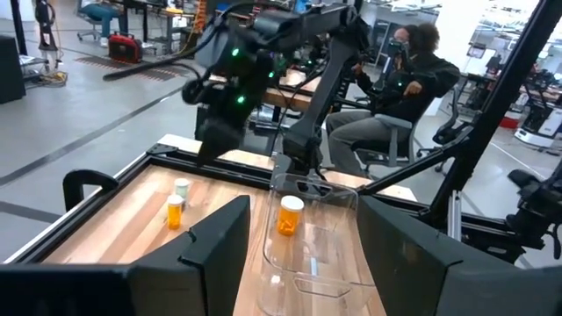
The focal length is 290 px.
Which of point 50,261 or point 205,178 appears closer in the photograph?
point 50,261

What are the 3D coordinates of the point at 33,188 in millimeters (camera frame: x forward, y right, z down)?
(1847, -1636, 185)

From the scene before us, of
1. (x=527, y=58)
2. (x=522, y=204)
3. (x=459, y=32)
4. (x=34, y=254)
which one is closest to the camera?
(x=34, y=254)

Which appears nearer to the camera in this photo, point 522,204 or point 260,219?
point 260,219

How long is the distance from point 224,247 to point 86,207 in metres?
0.565

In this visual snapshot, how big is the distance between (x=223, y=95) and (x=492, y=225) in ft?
2.528

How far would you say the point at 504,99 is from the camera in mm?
571

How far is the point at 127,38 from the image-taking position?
4.749 meters

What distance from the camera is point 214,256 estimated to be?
0.065 meters

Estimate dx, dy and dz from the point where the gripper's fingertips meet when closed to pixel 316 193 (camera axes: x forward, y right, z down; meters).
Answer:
(0.554, 0.068, 0.059)

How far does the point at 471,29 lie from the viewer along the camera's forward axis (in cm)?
451.8

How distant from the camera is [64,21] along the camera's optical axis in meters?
5.160

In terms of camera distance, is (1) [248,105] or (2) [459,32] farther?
(2) [459,32]

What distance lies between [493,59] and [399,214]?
5.849 m

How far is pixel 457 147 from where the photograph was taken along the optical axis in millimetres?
626

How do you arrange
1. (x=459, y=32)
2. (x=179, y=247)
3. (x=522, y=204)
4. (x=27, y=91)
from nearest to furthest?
(x=179, y=247), (x=522, y=204), (x=27, y=91), (x=459, y=32)

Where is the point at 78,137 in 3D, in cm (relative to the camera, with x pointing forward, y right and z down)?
(252.0, -182.8, -20.4)

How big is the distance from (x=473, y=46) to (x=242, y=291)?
18.562 feet

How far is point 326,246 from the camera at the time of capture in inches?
22.61

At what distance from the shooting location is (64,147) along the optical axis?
2.333 metres

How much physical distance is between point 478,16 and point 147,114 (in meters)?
5.106

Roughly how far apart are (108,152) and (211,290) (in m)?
2.764

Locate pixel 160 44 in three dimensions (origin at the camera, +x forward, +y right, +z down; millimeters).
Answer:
(5239, -2274, -2151)

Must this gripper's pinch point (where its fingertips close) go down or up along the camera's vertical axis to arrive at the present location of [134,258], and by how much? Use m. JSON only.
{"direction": "down", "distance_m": 0.140}

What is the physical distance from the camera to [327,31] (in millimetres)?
511

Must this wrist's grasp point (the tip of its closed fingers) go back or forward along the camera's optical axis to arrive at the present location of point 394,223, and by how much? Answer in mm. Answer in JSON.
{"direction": "back", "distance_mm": 29}

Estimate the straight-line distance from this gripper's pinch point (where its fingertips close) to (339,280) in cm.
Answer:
43.9
